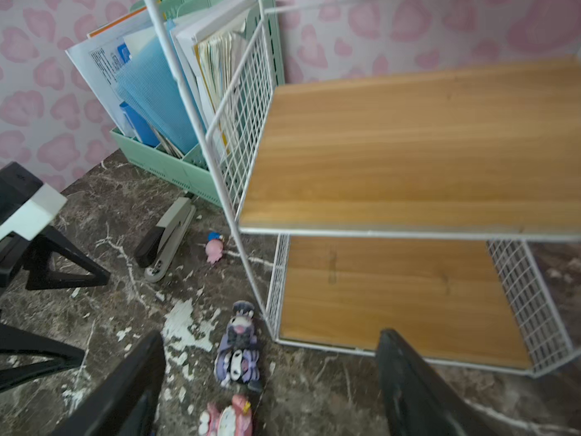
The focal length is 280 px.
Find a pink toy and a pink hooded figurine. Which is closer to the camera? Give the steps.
Pink toy: pixel (240, 419), depth: about 30.2 cm
Pink hooded figurine: pixel (215, 241), depth: about 47.7 cm
Depths: 30.2 < 47.7
Closer to the camera: pink toy
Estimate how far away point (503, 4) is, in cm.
35.6
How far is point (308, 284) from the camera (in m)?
0.413
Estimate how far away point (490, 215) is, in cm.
17.4
